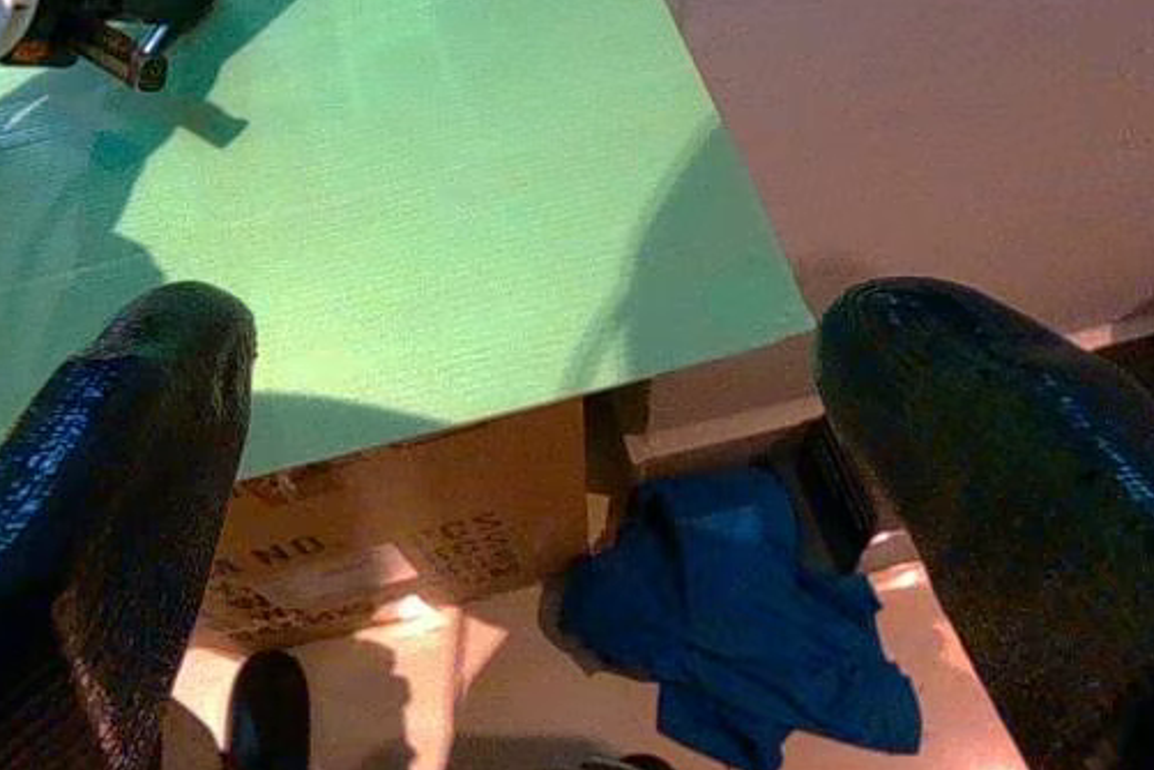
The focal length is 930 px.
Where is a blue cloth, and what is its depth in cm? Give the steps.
Position in the image: (758, 646)
Endpoints: (660, 730), (823, 574)
Apparent size = sqrt((823 - 660)**2 + (730 - 574)**2) = 226 px
True size ~ 17.4 cm
Distance from the camera = focal length * true size / apparent size = 930 * 17.4 / 226 = 71.6 cm
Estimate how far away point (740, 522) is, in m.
0.72
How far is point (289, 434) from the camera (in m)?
0.27
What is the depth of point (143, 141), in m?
0.34
